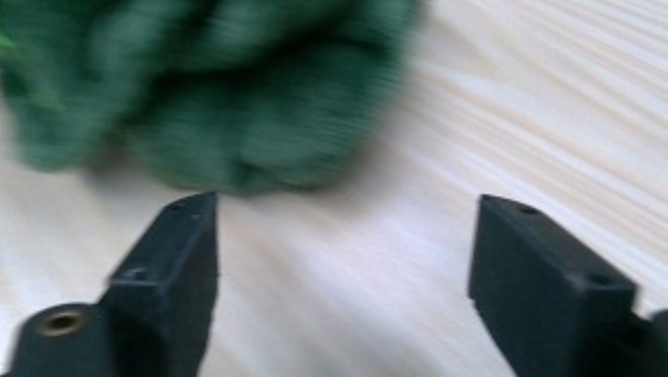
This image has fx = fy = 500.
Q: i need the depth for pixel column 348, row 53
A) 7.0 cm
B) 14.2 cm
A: B) 14.2 cm
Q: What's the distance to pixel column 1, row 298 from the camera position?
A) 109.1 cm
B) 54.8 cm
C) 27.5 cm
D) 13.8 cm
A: D) 13.8 cm
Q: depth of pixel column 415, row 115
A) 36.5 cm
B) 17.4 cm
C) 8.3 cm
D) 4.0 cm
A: B) 17.4 cm
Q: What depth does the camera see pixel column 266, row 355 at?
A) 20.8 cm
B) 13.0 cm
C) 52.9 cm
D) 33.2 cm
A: B) 13.0 cm
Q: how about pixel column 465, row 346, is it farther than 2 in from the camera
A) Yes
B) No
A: A) Yes
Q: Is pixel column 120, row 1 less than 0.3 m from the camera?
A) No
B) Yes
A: B) Yes
